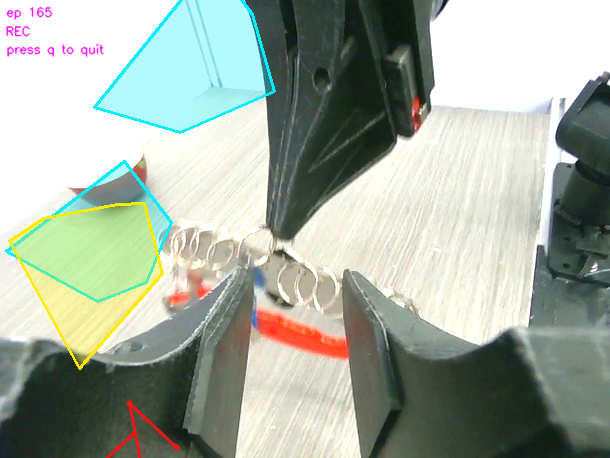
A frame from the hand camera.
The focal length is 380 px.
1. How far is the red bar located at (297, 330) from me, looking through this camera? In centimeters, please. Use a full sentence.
In camera coordinates, the red bar located at (297, 330) has a depth of 22.4 cm.
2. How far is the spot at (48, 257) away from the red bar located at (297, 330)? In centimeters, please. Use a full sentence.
Measured in 3D, the distance from the spot at (48, 257) to the red bar located at (297, 330) is 44.7 cm.
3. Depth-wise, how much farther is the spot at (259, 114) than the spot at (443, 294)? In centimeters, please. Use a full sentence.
Subtracting the depth of the spot at (443, 294) from that of the spot at (259, 114) gives 36.5 cm.
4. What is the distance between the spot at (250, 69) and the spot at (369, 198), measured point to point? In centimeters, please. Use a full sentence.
A string stretched from the spot at (250, 69) to the spot at (369, 198) would measure 53.6 cm.
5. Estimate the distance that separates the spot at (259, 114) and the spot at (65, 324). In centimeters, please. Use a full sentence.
The spot at (259, 114) and the spot at (65, 324) are 50.0 cm apart.
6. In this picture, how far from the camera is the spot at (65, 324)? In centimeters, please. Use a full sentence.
The spot at (65, 324) appears at a camera distance of 41.4 cm.
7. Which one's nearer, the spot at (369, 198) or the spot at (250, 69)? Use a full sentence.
Of the spot at (369, 198) and the spot at (250, 69), the shallower in depth is the spot at (369, 198).
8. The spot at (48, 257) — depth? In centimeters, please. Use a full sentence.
The distance from the camera to the spot at (48, 257) is 50.5 cm.
